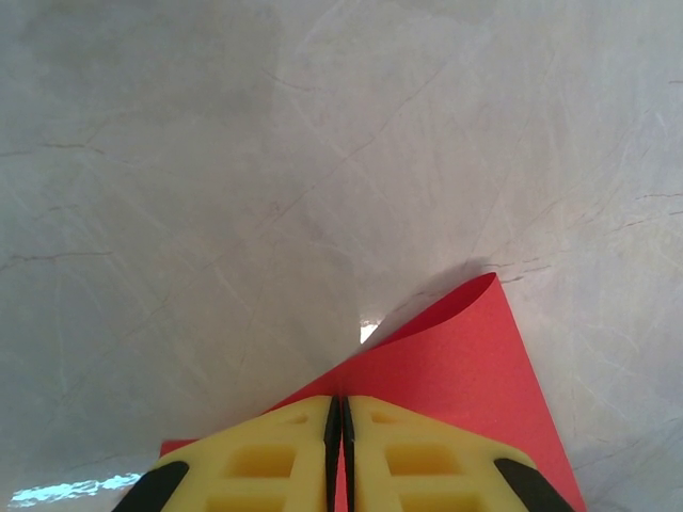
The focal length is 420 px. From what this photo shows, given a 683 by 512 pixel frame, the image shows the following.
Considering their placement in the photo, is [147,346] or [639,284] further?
[639,284]

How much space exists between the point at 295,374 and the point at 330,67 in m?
0.057

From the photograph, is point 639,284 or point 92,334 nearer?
point 92,334

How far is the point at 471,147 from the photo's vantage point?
0.256 feet

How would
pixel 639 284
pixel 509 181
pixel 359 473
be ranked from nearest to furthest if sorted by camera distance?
pixel 359 473, pixel 509 181, pixel 639 284

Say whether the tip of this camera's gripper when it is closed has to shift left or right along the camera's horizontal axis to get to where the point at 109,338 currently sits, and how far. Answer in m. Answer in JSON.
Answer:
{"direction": "left", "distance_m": 0.039}

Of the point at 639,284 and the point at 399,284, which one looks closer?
the point at 399,284

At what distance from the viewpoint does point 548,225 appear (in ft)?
0.302

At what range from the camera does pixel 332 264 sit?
0.078 metres

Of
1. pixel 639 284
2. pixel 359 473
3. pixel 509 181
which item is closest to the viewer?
pixel 359 473

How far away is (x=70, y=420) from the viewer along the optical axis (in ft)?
0.239

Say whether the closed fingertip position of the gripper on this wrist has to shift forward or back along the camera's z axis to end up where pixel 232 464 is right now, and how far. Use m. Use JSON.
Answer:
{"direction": "back", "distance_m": 0.026}

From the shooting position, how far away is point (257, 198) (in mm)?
69

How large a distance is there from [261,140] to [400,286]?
0.131ft

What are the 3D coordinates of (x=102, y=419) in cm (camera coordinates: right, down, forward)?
(-4.2, 2.9, 7.5)

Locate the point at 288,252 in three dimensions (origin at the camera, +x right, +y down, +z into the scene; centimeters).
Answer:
(-0.8, -0.1, 7.4)

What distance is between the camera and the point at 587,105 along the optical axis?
0.272ft

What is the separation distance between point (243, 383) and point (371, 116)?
55mm

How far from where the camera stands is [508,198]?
0.085 metres

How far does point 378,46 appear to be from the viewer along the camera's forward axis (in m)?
0.065

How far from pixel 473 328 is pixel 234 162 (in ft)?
0.209

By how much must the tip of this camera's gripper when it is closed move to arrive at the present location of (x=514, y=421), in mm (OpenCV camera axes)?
(49, 10, 22)

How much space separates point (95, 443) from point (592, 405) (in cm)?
13.4

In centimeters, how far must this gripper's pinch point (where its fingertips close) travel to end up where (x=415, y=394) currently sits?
1.9

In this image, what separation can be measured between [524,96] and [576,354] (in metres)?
0.075

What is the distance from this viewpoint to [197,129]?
0.202 ft

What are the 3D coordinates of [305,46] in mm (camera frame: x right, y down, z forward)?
(-4, -31, 62)
